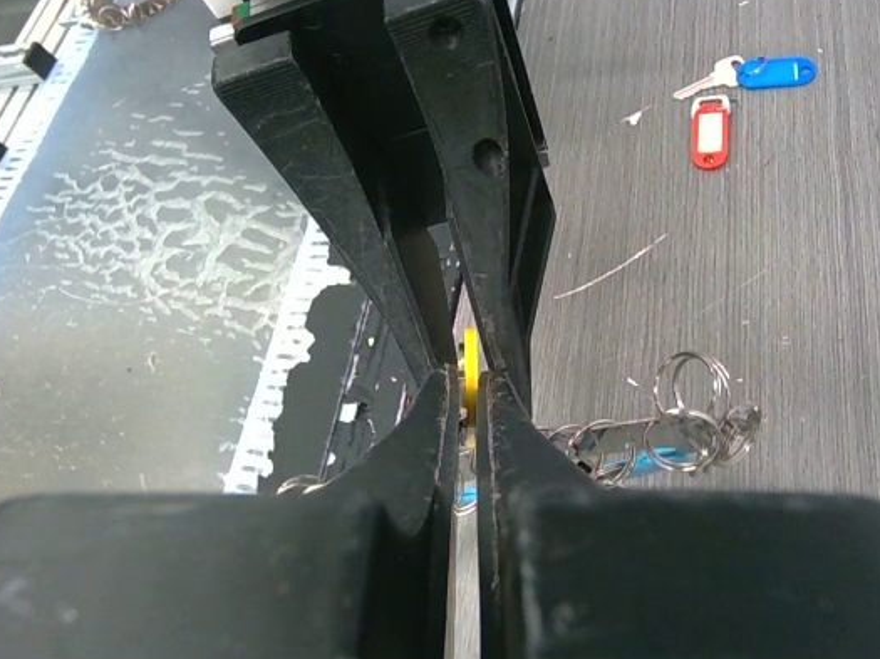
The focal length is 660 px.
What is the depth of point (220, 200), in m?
0.527
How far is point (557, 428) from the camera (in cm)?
37.4
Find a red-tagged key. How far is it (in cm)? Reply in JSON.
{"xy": [709, 109], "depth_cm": 43.3}
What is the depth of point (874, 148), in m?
0.394
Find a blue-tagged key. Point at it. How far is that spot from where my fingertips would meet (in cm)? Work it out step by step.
Where the fingertips would meet: at (469, 385), depth ≈ 14.9 cm
Blue-tagged key: at (761, 72), depth ≈ 43.6 cm
Forward = object depth - fingertip depth = 43.6 - 14.9 = 28.7 cm
Right of the fingertips ≈ 19.1 cm
Down from the fingertips ≈ -17.3 cm
Distance = √(forward² + right² + down²) = √(28.7² + 19.1² + (-17.3)²) = 38.6 cm
